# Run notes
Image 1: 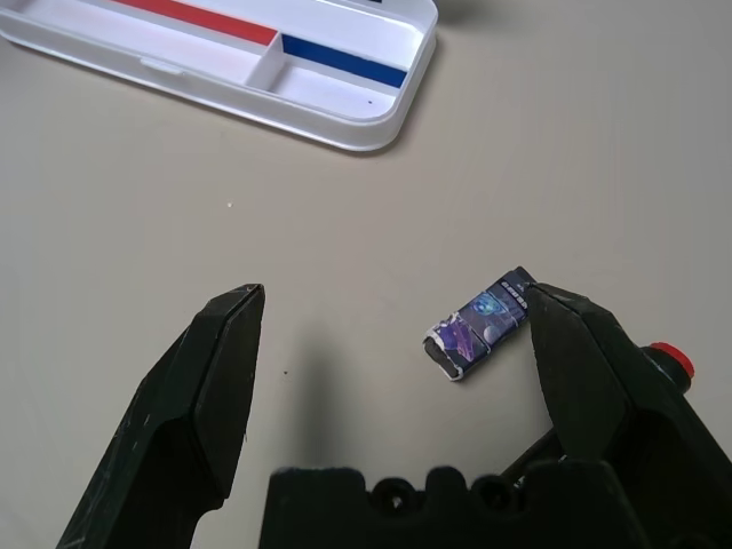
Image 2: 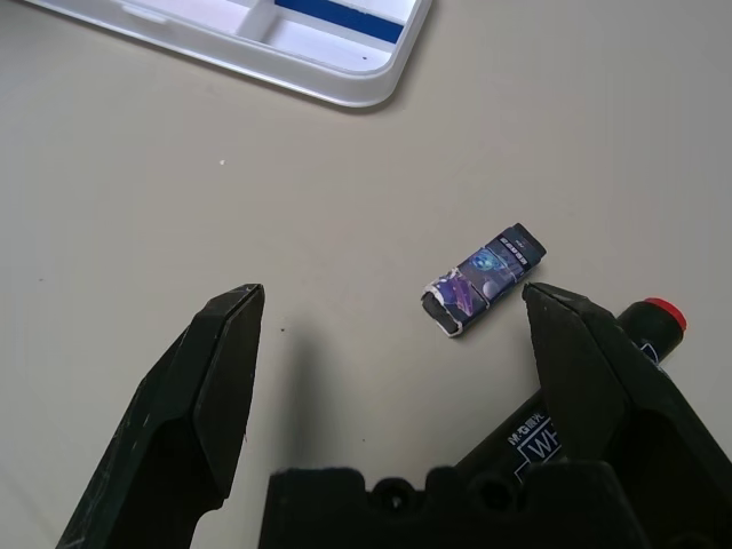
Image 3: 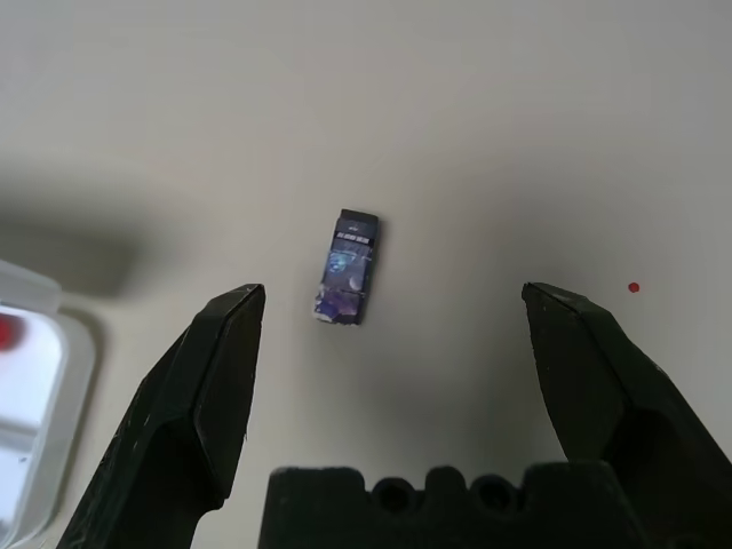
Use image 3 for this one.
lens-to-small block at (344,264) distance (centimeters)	17
